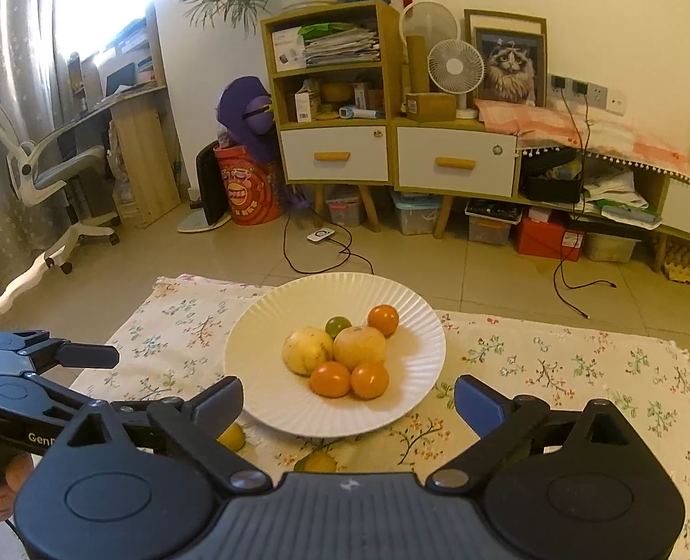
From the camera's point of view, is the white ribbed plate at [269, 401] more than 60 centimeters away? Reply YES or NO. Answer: NO
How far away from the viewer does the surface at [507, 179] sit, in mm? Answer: 927 millimeters
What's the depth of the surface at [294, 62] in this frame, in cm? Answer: 94.9 centimeters
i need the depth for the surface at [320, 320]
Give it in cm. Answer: 38.0 centimeters
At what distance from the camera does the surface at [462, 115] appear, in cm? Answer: 95.0 centimeters
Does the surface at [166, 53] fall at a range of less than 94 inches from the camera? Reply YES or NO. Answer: YES
